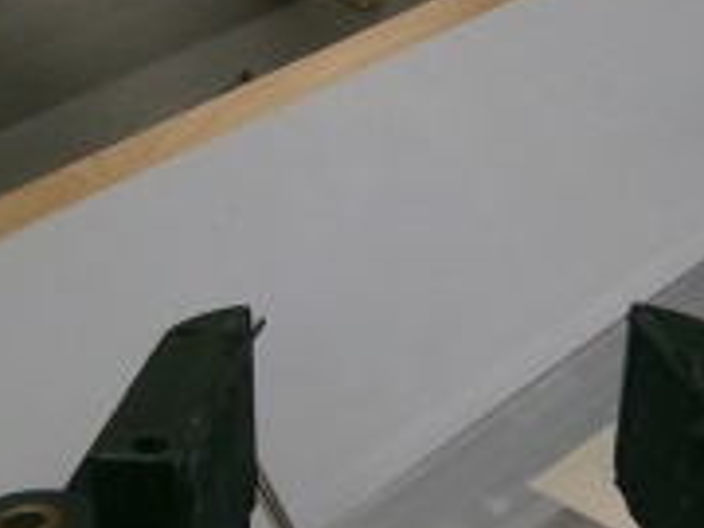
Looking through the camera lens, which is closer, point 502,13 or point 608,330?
point 608,330

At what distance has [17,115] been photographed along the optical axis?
1.582m

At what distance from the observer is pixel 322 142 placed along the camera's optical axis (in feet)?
1.435

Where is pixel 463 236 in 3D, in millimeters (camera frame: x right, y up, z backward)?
(49, 12, -379)

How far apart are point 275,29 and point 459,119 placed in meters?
1.368

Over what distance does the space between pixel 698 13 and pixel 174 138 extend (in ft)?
1.019

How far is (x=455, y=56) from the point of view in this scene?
19.16 inches

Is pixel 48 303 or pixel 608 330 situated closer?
pixel 608 330

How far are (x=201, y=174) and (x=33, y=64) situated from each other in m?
1.439

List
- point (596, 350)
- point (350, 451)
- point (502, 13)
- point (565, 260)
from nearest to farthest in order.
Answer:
1. point (350, 451)
2. point (596, 350)
3. point (565, 260)
4. point (502, 13)

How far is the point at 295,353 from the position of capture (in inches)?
13.28

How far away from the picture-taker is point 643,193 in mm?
391

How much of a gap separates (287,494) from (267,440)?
2.5cm

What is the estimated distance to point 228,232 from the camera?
39.3 cm

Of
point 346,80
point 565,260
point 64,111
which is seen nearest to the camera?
point 565,260

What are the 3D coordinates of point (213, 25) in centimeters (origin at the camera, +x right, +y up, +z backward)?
(-28.2, 48.2, -176.4)

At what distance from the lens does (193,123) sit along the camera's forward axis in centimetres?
49.3

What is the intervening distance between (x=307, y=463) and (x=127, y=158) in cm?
24.2

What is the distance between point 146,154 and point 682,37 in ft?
1.005

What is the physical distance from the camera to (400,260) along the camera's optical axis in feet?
1.217

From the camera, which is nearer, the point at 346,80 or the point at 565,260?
the point at 565,260

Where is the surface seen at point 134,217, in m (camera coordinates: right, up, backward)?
(-0.103, 0.022, -0.406)

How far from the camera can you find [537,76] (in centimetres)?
46.6
